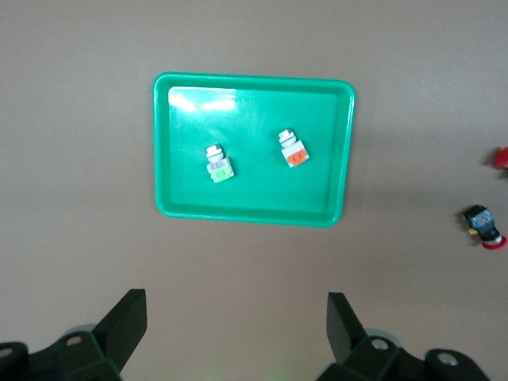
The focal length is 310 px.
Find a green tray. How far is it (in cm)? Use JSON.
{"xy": [239, 113], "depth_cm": 53.8}
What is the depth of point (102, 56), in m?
0.52
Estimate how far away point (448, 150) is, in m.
0.54
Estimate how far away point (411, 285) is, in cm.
61.1
